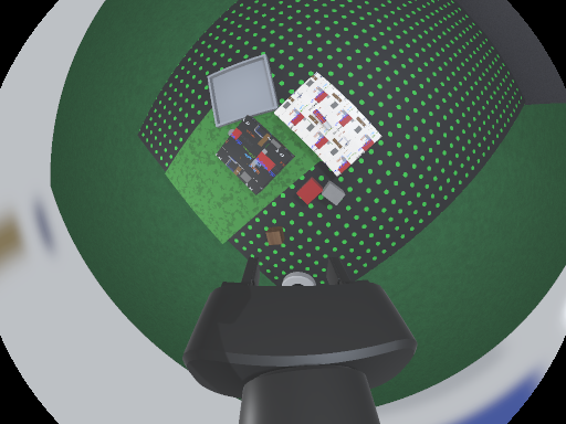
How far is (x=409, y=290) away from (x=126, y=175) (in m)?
2.671

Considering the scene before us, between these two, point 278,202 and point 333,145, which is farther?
point 278,202

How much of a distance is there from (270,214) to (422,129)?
15.67 inches

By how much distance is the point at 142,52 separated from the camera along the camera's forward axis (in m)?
0.967

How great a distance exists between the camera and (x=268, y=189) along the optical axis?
0.422 meters

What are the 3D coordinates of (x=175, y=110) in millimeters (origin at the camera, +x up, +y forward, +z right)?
(267, 403, -284)

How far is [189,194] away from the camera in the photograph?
1.541 ft

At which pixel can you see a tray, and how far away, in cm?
[242, 91], 35.7 cm

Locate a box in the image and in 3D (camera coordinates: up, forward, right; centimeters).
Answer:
[254,155], at (11.2, 36.5, -5.6)

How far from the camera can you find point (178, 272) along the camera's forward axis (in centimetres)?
159.7

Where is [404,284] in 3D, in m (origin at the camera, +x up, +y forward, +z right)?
(-0.544, 1.173, 0.909)

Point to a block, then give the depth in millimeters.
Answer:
[310, 190], 374 millimeters

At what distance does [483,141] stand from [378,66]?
32.7 cm

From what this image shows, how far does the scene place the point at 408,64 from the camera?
26.5cm

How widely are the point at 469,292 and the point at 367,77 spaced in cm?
200.9

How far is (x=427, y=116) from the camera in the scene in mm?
295

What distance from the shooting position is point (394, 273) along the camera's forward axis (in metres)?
1.162

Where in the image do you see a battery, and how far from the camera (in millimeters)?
(322,119), 314 millimeters

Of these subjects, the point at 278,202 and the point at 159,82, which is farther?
the point at 159,82

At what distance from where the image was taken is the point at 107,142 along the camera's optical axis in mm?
1336

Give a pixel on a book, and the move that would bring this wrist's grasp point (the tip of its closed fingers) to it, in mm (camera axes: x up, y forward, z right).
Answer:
[338,115], offset (223, 166, 95)

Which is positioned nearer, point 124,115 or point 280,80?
point 280,80
